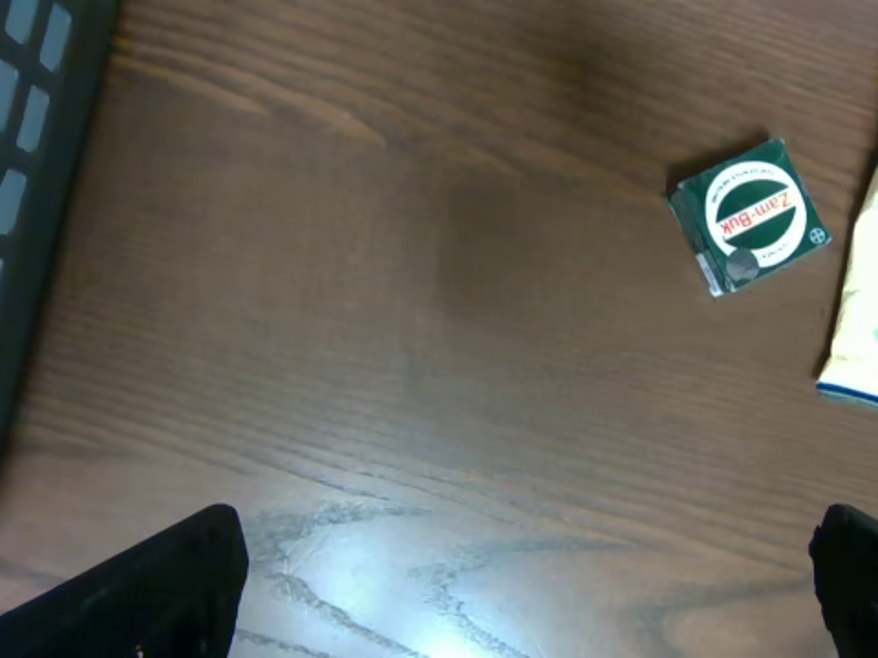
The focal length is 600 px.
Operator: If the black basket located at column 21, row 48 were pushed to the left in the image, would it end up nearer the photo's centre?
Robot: no
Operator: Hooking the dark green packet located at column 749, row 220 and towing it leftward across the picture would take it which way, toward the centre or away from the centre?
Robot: toward the centre
